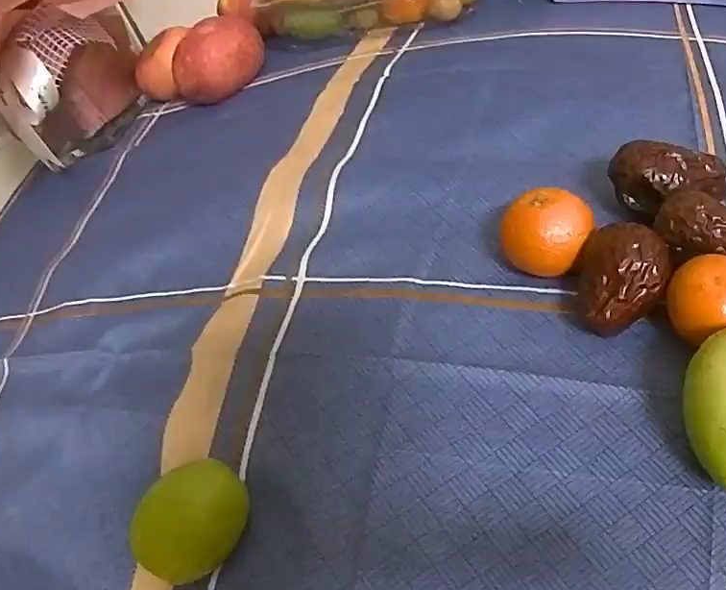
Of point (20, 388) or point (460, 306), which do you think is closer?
point (460, 306)

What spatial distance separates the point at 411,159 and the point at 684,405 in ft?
0.65

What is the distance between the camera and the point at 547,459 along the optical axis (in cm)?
18.7

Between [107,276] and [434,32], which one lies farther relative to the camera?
[434,32]

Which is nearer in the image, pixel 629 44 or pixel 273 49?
pixel 629 44

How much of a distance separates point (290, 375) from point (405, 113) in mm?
180

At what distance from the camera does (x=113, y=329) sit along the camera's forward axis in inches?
12.76

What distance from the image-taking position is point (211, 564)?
195mm

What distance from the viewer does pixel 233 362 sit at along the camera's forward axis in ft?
0.88

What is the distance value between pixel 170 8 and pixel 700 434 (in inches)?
25.22

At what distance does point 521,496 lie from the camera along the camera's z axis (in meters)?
0.18

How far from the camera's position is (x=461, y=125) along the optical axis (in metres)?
0.32

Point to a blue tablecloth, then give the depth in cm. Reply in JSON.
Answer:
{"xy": [448, 497], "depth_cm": 19.1}

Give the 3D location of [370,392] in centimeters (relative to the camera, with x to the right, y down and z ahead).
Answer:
(0.3, 3.8, 23.0)

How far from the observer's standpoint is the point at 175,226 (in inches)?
14.29

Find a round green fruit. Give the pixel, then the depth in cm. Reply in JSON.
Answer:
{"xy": [189, 521], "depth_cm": 19.3}

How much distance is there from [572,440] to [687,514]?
0.05 meters

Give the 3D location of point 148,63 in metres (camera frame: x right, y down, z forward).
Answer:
(-0.196, -0.217, 0.483)

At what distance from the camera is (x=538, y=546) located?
6.66 inches
